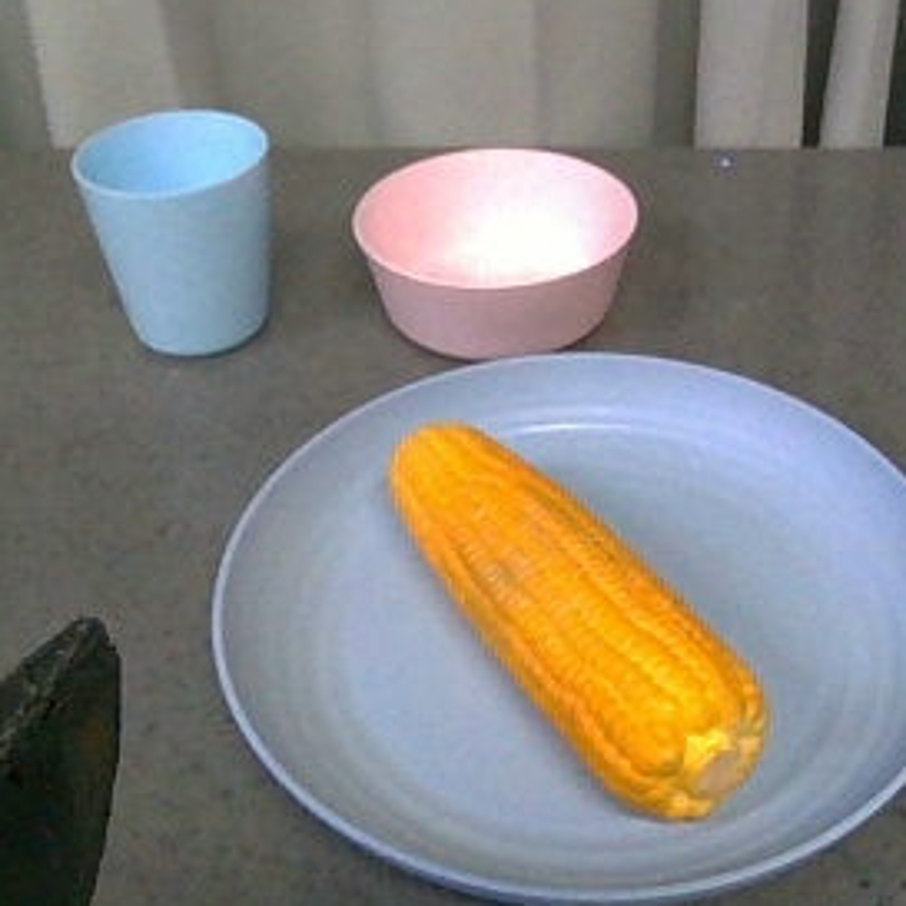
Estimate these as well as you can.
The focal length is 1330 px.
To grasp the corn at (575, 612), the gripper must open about 5 centimeters.
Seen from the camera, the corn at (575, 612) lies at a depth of 37 centimeters.
